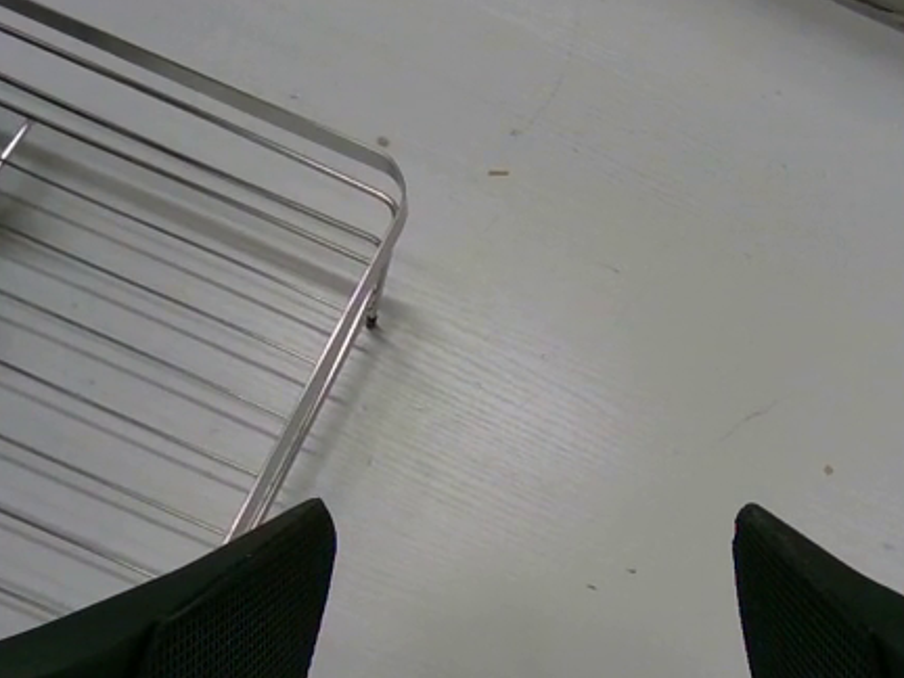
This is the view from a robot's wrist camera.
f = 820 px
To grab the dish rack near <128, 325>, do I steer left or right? left
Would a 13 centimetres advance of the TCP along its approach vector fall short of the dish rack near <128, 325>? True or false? true
